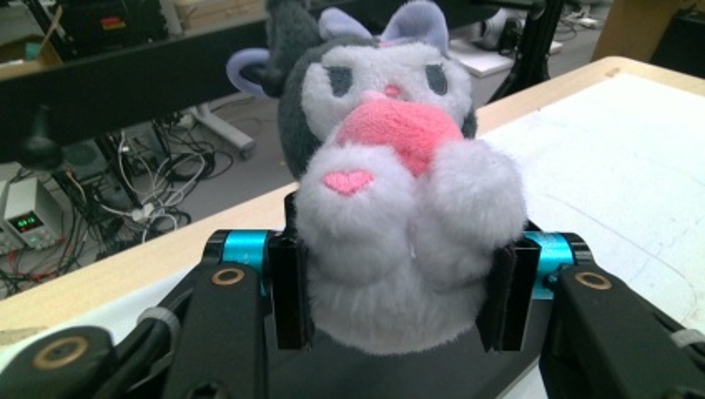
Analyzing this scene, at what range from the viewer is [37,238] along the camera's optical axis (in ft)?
3.773

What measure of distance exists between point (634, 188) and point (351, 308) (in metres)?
0.382

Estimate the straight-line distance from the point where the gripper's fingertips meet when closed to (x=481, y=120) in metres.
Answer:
0.413

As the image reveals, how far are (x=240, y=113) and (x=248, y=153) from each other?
387mm

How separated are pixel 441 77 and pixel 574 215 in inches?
10.71

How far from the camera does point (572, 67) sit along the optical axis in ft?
6.747

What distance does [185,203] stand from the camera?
51.58 inches

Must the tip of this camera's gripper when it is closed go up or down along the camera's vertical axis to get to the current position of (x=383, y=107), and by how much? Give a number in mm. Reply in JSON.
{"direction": "up", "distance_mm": 28}

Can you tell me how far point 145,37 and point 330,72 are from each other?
100.34 inches

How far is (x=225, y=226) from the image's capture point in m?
0.347

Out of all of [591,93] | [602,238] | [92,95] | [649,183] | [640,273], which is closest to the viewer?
[92,95]

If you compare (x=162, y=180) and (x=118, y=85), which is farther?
(x=162, y=180)

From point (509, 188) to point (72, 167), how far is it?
1.387m

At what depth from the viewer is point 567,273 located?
7.3 cm

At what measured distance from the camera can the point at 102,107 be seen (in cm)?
12.5

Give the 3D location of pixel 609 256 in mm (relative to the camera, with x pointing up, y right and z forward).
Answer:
(-47, 205, 284)

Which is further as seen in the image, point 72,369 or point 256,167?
point 256,167

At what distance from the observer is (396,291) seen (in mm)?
75

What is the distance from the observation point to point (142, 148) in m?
1.388

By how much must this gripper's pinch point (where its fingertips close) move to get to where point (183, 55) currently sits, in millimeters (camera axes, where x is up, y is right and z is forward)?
(59, -73, 19)

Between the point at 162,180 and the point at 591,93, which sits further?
the point at 162,180

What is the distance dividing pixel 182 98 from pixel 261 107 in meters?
1.792

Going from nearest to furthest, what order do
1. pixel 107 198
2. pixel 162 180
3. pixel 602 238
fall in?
1. pixel 602 238
2. pixel 107 198
3. pixel 162 180

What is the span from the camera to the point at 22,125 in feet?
0.377

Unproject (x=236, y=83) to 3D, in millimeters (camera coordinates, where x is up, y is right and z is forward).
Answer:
(45, -45, 141)

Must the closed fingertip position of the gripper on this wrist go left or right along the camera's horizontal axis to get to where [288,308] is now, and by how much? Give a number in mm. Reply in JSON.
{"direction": "left", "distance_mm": 25}

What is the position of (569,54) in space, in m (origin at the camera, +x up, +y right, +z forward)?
(0.886, 1.346, 2.203)
